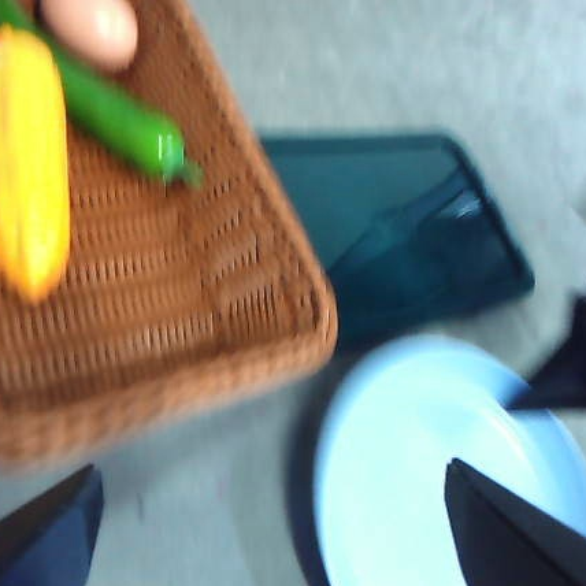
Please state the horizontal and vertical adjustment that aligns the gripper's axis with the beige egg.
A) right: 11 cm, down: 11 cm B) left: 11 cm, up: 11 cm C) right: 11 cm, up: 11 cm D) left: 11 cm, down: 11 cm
B)
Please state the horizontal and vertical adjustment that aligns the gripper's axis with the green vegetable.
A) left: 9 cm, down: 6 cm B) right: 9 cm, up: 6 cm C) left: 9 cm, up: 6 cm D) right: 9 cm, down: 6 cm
C)
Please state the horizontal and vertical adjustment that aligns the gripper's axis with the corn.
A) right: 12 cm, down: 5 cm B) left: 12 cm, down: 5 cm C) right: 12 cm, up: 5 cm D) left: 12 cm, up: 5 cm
D)
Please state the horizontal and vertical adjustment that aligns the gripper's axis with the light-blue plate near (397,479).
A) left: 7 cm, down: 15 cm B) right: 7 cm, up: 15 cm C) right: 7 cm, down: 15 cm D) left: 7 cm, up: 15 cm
C)
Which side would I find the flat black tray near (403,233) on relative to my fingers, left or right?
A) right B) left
A)
